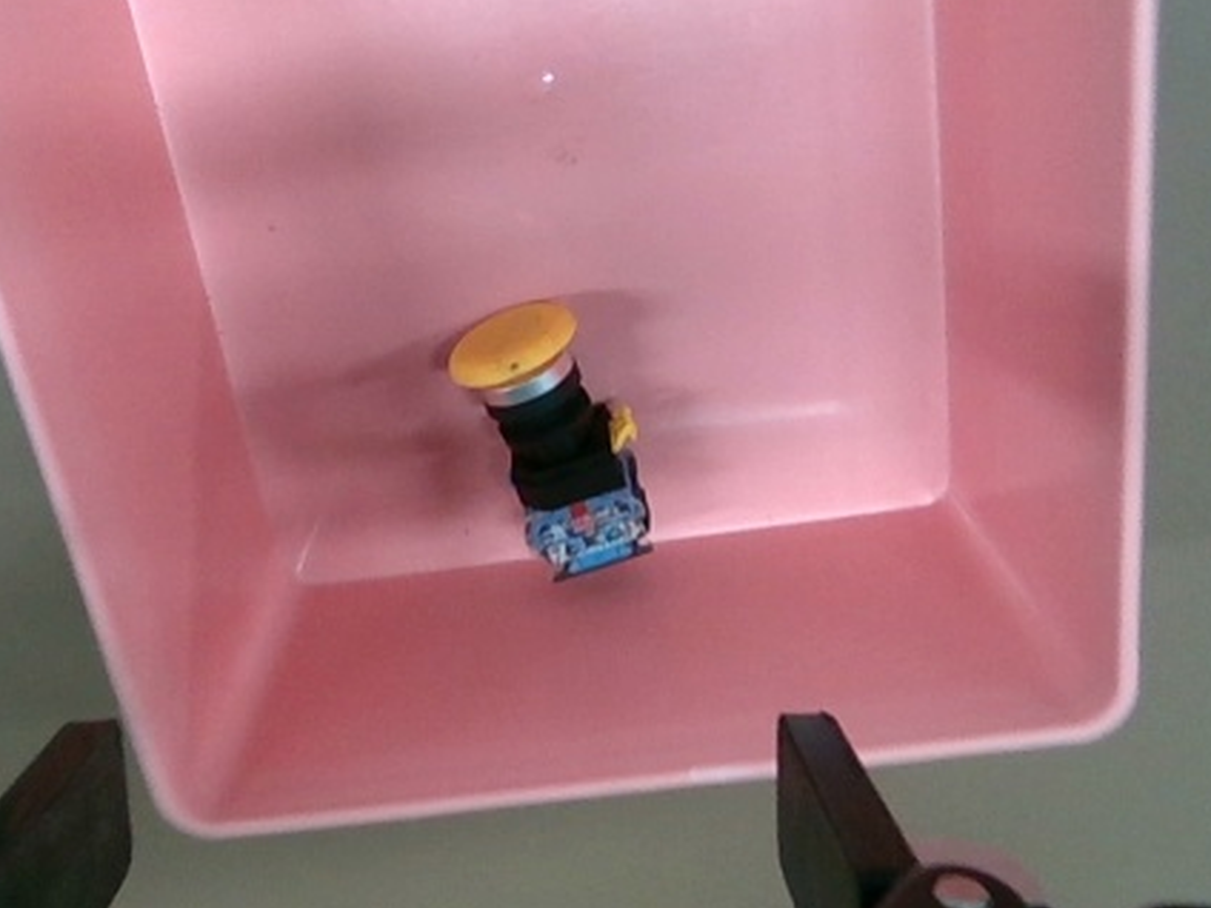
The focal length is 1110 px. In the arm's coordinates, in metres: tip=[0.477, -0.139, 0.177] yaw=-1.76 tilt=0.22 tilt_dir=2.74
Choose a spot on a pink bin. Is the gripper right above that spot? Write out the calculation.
Pink bin: at (358, 1)
Going straight down, the gripper lands at: (506, 374)
Offset right in the picture ≈ -0.041 m
Offset up in the picture ≈ 0.098 m
Picture right, in the arm's axes = (cos(yaw), sin(yaw)) = (cos(-1.76), sin(-1.76)) = (-0.188, -0.982)
Picture up, in the arm's axes = (-sin(yaw), cos(yaw)) = (0.982, -0.188)
Move = offset right × picture right + offset up × picture up = -0.041 × (-0.188, -0.982) + 0.098 × (0.982, -0.188) = (0.104, 0.022) m
New position = tip + move = (0.477, -0.139) + (0.104, 0.022) = (0.581, -0.117) m
Distance to move = √(0.104² + 0.022²) = 0.106 m
Lined up (within 0.02 m)? 0.106 ≥ 0.02, so no
